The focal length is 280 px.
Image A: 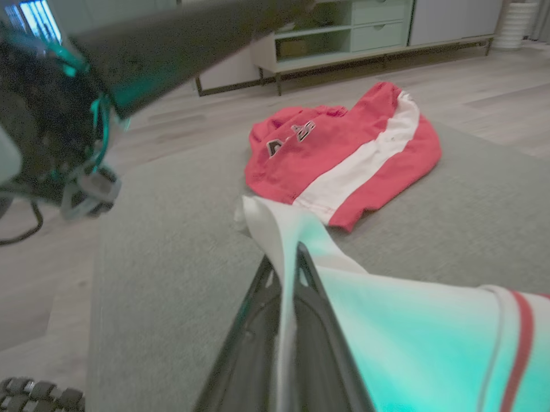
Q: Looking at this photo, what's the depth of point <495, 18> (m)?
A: 2.174
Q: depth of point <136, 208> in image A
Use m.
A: 0.319
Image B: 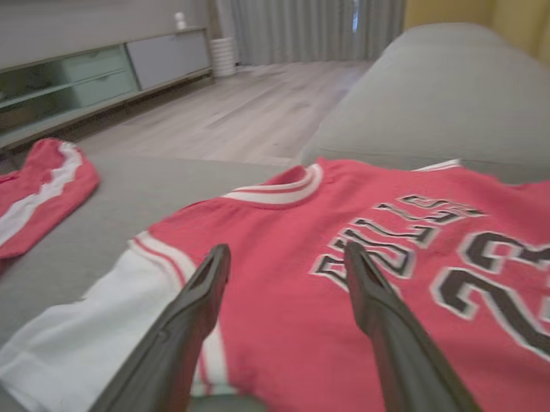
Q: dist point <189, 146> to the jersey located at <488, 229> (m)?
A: 1.512
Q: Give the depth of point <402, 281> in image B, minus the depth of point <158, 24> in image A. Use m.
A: 0.086
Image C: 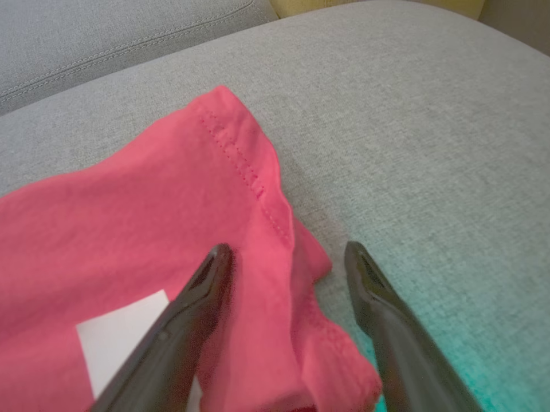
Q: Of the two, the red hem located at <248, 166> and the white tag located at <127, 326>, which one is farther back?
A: red hem
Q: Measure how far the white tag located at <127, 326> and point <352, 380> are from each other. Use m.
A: 0.071
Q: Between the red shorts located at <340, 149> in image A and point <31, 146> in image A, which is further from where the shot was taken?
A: red shorts located at <340, 149> in image A
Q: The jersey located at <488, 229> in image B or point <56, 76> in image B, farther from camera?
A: point <56, 76> in image B
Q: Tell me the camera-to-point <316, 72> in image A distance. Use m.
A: 2.295
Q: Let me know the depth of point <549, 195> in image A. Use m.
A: 0.236
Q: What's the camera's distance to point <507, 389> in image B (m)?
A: 0.112
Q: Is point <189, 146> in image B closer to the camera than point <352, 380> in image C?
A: No.
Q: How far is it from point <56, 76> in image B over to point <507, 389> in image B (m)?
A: 2.351
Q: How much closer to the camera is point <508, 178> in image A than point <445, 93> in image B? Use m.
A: 0.294
